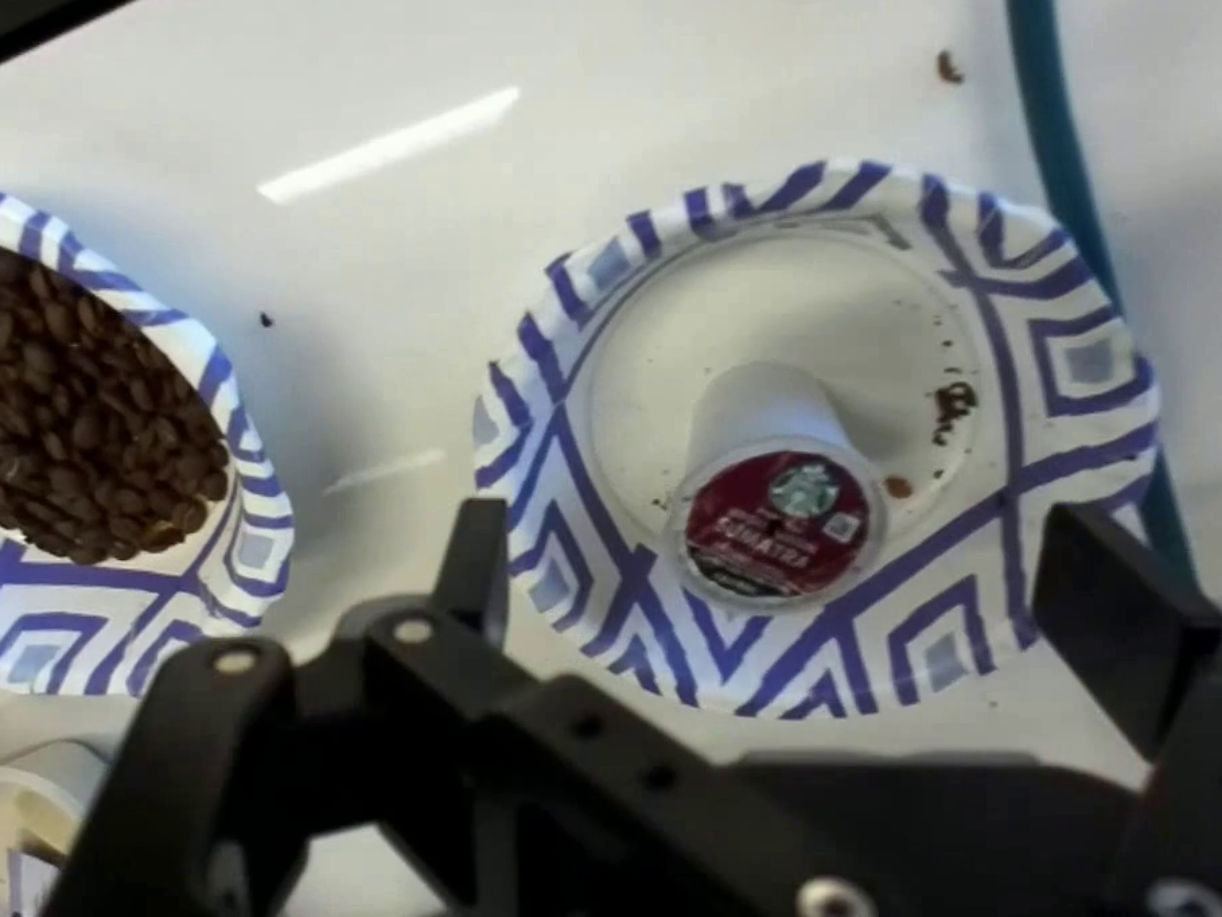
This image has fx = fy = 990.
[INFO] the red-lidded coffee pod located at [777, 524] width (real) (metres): 0.045
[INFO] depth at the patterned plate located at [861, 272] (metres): 0.232
